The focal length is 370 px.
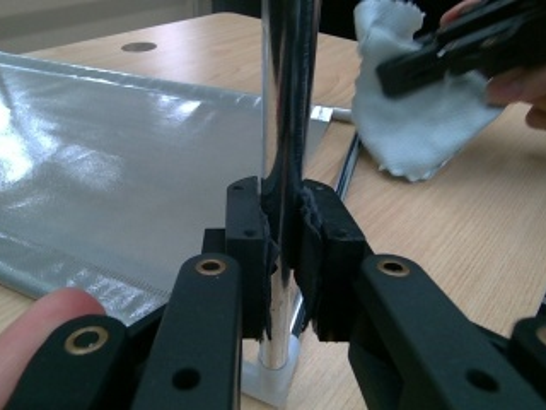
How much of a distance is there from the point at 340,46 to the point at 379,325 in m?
0.539

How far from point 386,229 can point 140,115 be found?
0.792 ft

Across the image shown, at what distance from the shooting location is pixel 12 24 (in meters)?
1.303

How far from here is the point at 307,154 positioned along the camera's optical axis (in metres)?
0.297

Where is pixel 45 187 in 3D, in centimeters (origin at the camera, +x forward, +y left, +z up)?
(24.5, 16.0, 1.3)

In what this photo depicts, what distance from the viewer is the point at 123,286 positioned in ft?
0.608

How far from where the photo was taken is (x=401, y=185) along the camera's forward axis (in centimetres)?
27.1

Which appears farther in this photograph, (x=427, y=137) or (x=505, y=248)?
(x=427, y=137)

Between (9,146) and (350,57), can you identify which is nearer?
(9,146)

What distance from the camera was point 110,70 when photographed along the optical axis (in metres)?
0.406

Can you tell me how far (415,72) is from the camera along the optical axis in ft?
0.832

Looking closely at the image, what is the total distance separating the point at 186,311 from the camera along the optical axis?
0.199 ft

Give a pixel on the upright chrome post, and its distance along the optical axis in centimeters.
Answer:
(287, 103), 7.9 centimeters

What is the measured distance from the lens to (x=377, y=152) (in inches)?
10.90

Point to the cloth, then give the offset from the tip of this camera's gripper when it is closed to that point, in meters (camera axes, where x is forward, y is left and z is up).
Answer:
[408,128], offset (0.158, -0.095, 0.056)

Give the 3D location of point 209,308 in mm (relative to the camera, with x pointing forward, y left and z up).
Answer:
(62, 11, -17)

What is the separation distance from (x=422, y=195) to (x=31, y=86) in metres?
0.406

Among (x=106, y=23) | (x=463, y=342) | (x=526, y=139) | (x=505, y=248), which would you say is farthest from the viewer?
(x=106, y=23)

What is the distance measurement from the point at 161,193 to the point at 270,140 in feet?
0.589
